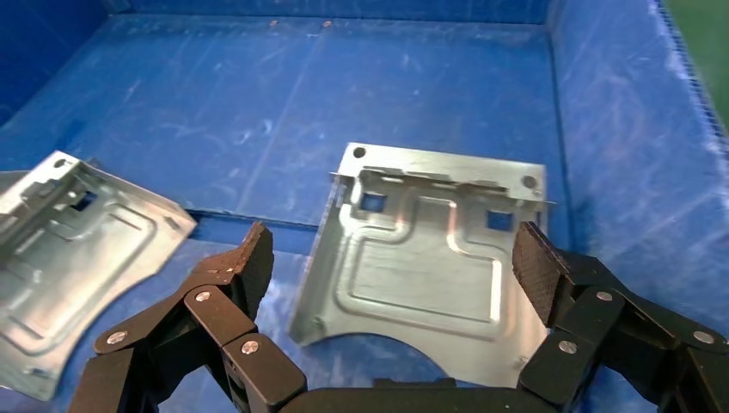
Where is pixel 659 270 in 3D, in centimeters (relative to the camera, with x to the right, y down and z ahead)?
(10.7, 2.2, 13.6)

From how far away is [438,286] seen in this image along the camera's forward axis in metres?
0.194

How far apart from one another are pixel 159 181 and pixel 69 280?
0.079 m

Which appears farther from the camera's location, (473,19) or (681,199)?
(473,19)

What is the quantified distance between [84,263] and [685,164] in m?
0.302

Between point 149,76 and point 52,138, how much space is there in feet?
0.297

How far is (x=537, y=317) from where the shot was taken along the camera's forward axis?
0.595 ft

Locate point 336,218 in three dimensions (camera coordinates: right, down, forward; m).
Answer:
(-0.017, 0.005, 0.215)

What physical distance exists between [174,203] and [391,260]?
133 mm

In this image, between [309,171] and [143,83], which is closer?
[309,171]

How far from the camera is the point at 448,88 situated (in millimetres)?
279

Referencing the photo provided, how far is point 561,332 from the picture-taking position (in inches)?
3.29

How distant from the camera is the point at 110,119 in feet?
0.985

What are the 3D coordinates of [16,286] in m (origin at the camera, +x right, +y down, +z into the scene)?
(-0.205, 0.045, 0.218)

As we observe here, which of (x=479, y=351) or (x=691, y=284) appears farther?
(x=479, y=351)

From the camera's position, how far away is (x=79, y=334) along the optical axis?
7.82 inches

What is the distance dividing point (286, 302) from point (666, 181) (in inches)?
6.96

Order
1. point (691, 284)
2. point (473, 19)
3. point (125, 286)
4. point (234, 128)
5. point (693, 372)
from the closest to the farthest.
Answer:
1. point (693, 372)
2. point (691, 284)
3. point (125, 286)
4. point (234, 128)
5. point (473, 19)

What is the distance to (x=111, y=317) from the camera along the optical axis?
20.3cm

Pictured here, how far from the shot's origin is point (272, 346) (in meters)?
0.081

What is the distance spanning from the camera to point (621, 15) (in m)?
0.195

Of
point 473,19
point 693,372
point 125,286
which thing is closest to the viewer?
point 693,372

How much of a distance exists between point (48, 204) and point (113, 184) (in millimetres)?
38
